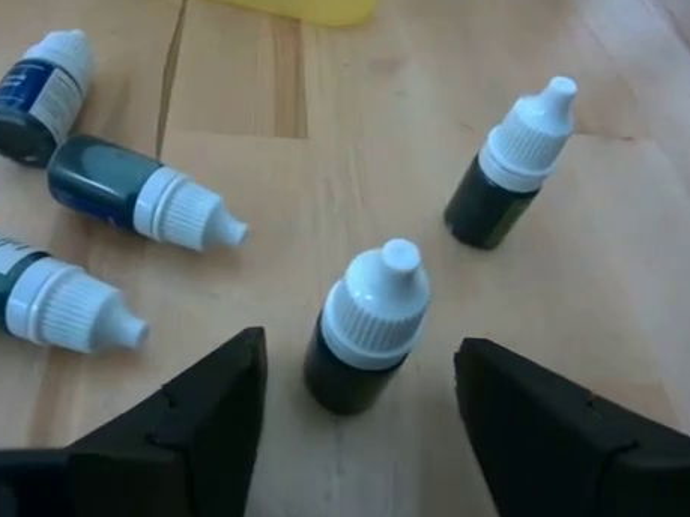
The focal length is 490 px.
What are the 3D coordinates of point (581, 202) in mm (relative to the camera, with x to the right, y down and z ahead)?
(75, -18, 159)

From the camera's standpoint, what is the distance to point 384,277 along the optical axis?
2.95 inches

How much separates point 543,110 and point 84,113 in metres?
0.126

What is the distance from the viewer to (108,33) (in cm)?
16.3

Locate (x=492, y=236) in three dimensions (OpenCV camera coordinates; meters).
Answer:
(0.040, -0.006, 0.136)

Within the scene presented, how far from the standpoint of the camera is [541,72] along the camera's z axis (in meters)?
0.197

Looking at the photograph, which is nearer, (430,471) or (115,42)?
(430,471)

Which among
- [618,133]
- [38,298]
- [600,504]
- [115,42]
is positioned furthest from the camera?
[618,133]

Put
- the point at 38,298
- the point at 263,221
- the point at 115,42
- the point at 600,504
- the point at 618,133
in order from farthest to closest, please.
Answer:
the point at 618,133 → the point at 115,42 → the point at 263,221 → the point at 38,298 → the point at 600,504

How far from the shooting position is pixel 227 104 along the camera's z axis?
15.5 centimetres

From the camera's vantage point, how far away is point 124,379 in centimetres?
10.2

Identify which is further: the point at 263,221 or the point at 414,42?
the point at 414,42

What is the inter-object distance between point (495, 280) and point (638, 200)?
0.067 m

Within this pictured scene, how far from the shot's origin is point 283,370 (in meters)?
0.110

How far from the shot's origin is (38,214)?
120 mm

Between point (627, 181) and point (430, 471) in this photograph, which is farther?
point (627, 181)

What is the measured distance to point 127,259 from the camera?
0.117 m

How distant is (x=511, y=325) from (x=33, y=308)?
0.110 m

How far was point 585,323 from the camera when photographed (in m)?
0.133

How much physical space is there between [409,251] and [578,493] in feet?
0.132

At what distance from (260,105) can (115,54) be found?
0.052 meters

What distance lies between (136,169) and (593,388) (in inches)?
4.84

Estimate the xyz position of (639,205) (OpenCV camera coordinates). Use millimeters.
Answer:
(96, -17, 164)
